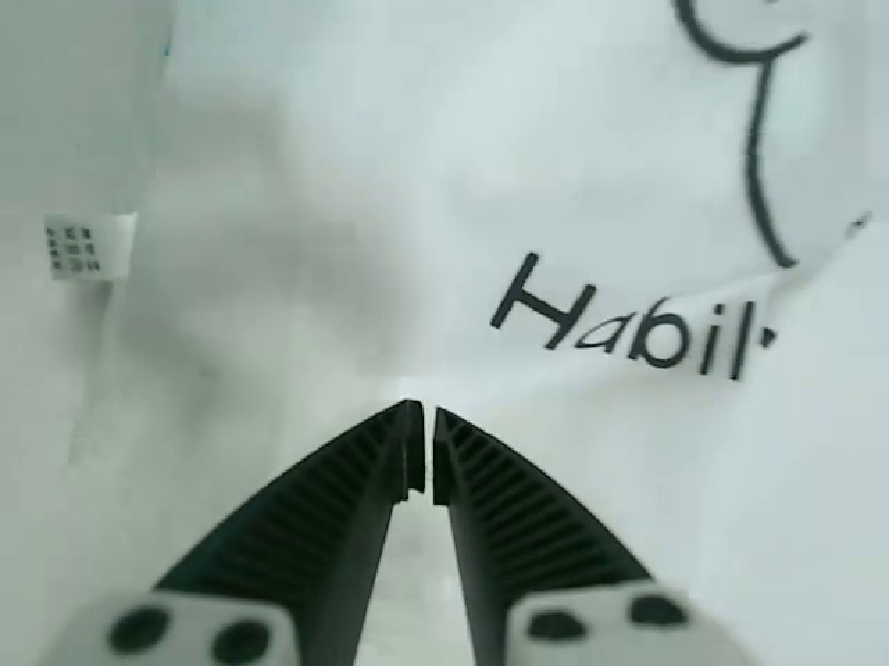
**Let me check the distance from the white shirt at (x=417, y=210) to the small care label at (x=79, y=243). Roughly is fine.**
My estimate is 3 in.

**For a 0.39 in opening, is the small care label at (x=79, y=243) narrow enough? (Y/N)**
N

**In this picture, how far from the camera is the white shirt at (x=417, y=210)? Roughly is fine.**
7 in or so.

